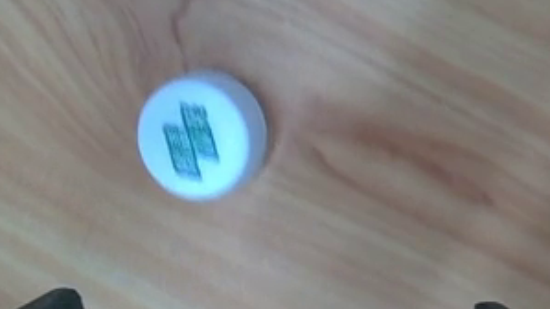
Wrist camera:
Edge to edge, how wide is the white cap? Give it in mm. Format: JSON
Answer: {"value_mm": 31}
How far does the white cap lie from the point of view of this shot? Give it in mm. Format: JSON
Answer: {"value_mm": 187}
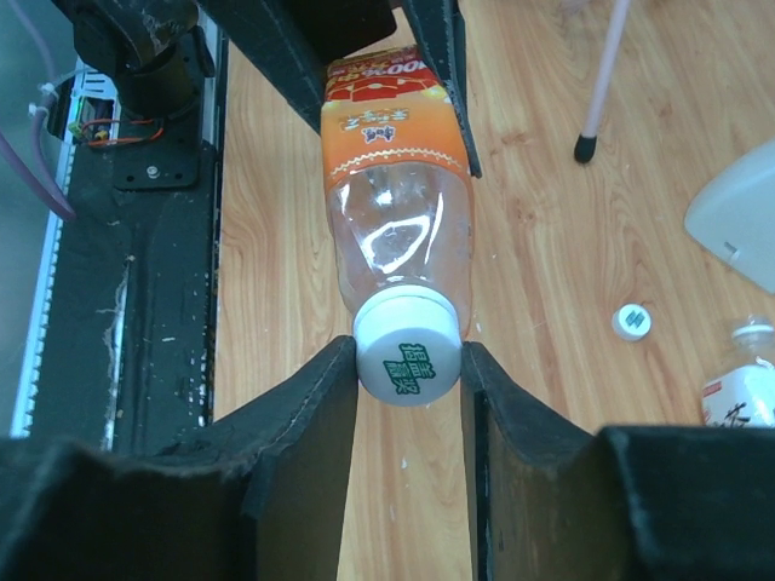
How far does the white cap @ 403,323 lie from the point of view of this shot? Give it in mm. Format: JSON
Answer: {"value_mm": 133}
